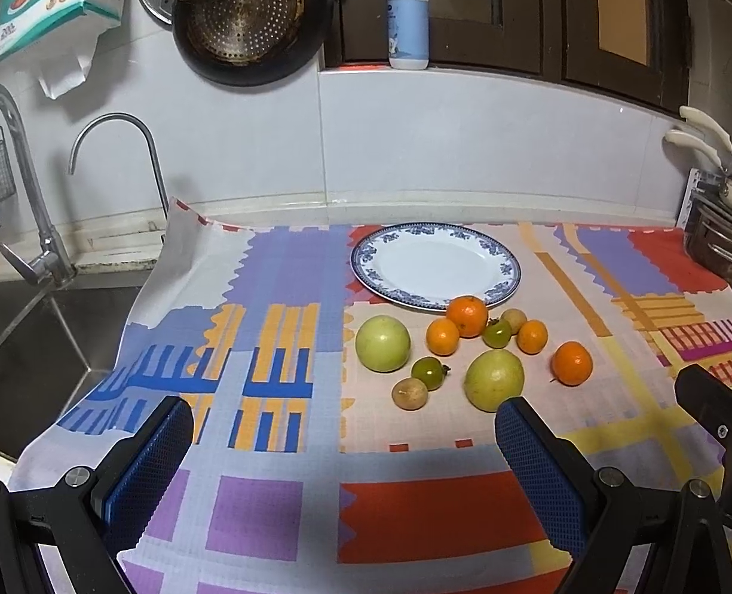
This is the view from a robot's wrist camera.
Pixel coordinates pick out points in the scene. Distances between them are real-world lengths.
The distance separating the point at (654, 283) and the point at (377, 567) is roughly 54.8 centimeters.
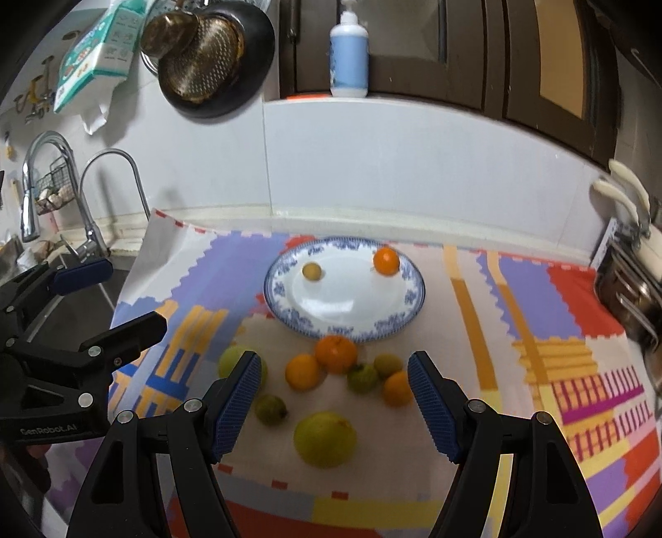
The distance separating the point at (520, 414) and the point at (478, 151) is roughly 37.3 centimeters.
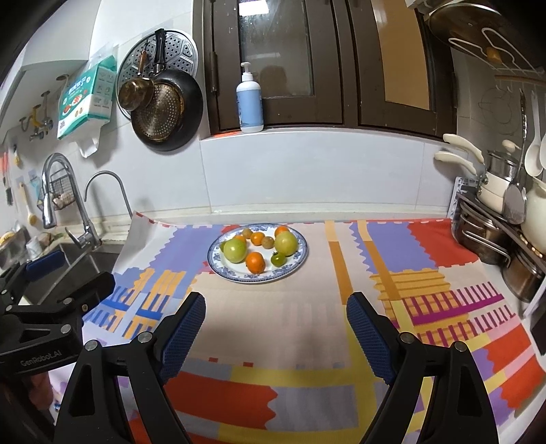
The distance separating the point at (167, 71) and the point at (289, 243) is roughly 52.0 centimeters.
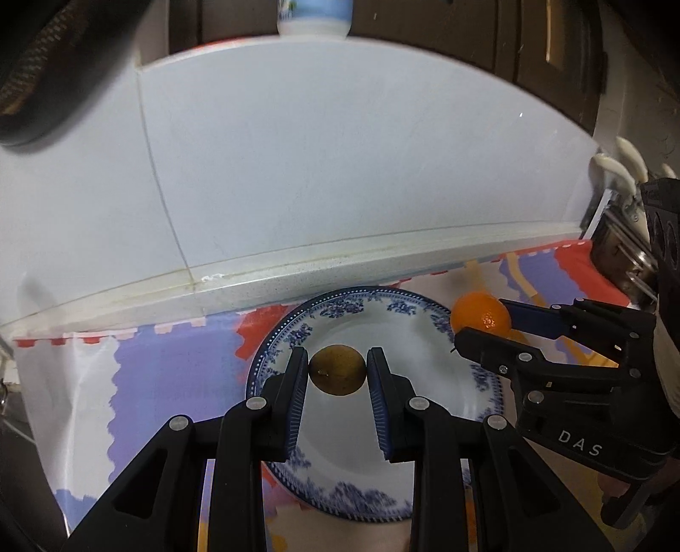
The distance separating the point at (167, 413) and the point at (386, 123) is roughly 31.0 centimeters.
